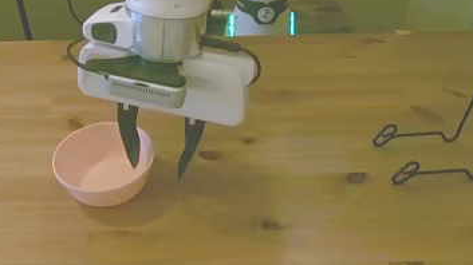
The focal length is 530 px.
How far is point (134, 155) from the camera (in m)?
0.671
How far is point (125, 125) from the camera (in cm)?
64.0
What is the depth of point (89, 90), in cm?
62.5
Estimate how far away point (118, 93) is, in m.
0.614
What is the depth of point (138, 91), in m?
0.604
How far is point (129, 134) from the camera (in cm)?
64.5
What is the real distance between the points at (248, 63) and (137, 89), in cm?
13.1
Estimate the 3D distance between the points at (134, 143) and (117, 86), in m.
0.090
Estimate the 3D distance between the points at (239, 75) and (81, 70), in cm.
18.4
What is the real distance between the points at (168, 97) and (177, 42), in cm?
8.0
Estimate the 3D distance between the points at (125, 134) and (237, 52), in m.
0.182
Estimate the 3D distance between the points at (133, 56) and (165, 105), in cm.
6.6
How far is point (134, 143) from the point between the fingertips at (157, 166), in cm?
4.1
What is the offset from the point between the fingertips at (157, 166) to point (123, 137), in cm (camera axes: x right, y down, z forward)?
-4.0, -3.9, -1.9
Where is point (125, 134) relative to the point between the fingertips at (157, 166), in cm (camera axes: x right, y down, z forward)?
-3.8, -4.3, -2.1
